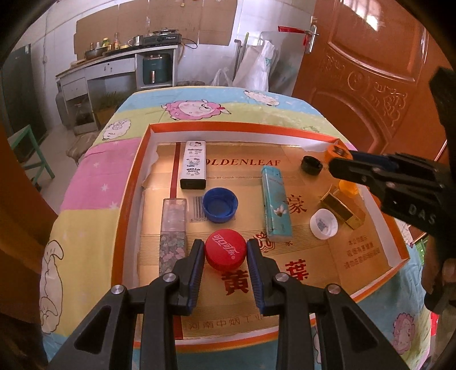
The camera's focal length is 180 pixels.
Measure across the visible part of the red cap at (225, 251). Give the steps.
True span ≈ 3.1 cm
Endpoints: (225, 228), (225, 271)
Span in pixels = 271 - 228 = 43 px
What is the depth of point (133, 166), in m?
0.14
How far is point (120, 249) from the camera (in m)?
0.10
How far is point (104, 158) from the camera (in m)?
0.19
